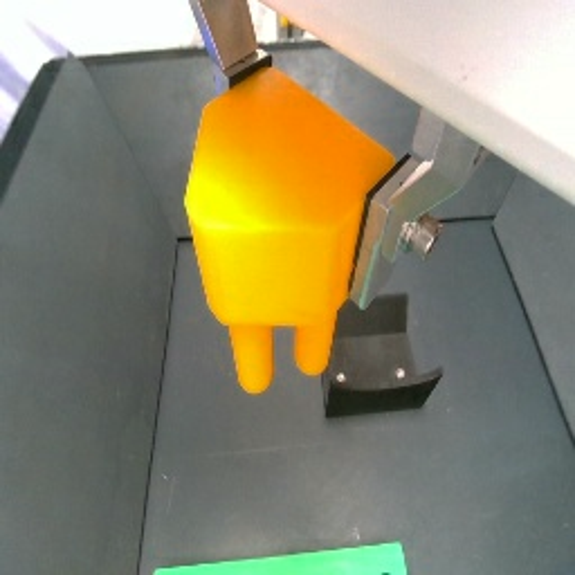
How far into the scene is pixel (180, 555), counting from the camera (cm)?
Depth: 36.9 cm.
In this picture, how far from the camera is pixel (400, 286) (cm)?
Approximately 51.1 cm.
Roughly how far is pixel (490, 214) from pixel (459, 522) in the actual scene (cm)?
Approximately 36.1 cm.
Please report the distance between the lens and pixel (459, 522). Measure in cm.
37.8 cm or so.
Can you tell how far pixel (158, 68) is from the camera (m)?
About 0.482 m.
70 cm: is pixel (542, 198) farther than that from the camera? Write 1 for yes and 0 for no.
0
